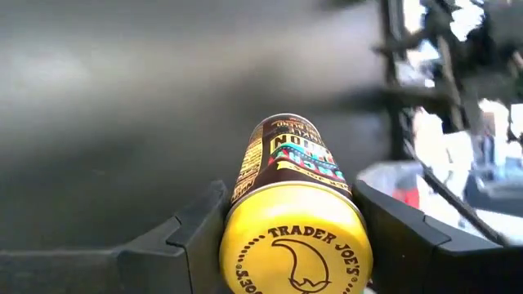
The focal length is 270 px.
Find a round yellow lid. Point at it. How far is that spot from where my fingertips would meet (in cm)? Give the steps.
Where the fingertips would meet: at (288, 195), depth ≈ 11.0 cm
Round yellow lid: at (295, 250), depth ≈ 7.6 cm
Ahead = object depth - fingertip depth = 7.6 - 11.0 = -3.4 cm
Right of the fingertips ≈ -0.1 cm
Down from the fingertips ≈ 1.0 cm
Total distance = sqrt(ahead^2 + right^2 + down^2) = sqrt((-3.4)^2 + (-0.1)^2 + 1.0^2) = 3.5 cm
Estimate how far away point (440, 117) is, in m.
0.318
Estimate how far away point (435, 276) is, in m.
0.059
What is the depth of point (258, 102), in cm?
37.8
